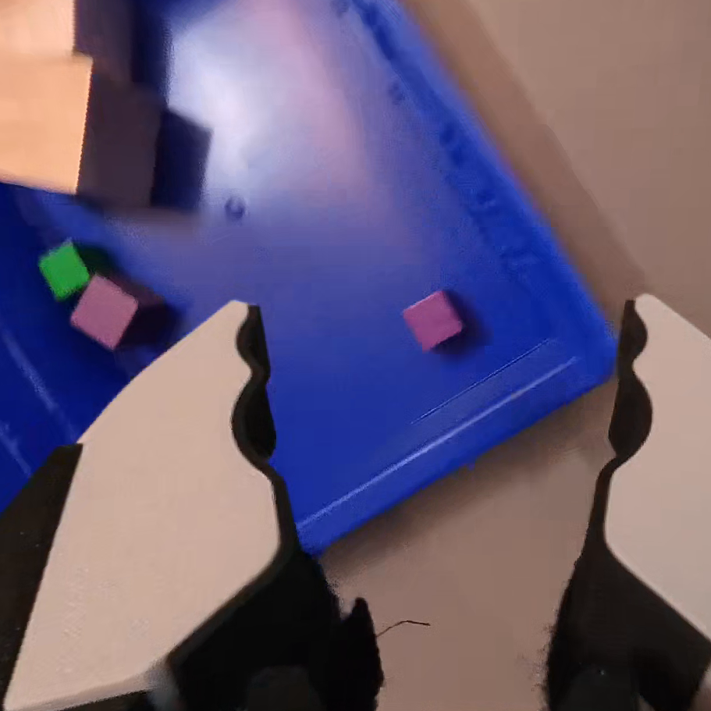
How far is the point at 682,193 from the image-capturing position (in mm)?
255

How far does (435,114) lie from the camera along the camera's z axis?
0.220 metres

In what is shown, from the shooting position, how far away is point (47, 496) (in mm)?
88

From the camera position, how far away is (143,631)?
0.070 m

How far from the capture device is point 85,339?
1.040 ft

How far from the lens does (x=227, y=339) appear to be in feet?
0.378

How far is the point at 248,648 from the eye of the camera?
72 millimetres

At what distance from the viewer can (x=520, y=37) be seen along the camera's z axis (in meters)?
0.265
